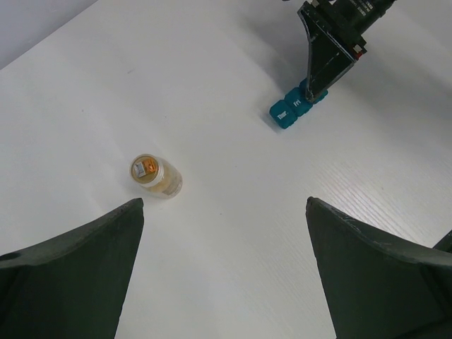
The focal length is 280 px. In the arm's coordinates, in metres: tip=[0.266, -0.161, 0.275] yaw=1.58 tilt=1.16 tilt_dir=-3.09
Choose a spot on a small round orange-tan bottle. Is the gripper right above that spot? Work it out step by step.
Small round orange-tan bottle: at (155, 175)
Spot straight below the gripper: (245, 232)
Gap right in the picture ≈ -0.104 m
Gap up in the picture ≈ 0.064 m
Picture right, in the arm's axes = (cos(yaw), sin(yaw)) = (cos(1.58), sin(1.58)) = (-0.009, 1.000)
Picture up, in the arm's axes = (-sin(yaw), cos(yaw)) = (-1.000, -0.009)
Move = gap right · picture right + gap up · picture up = -0.104 · (-0.009, 1.000) + 0.064 · (-1.000, -0.009) = (-0.063, -0.105) m
Target = tip + move = (0.266, -0.161) + (-0.063, -0.105) = (0.203, -0.266) m
Distance to move = √((-0.063)² + (-0.105)²) = 0.122 m
Lined up (within 0.02 m)? 0.122 ≥ 0.02, so no
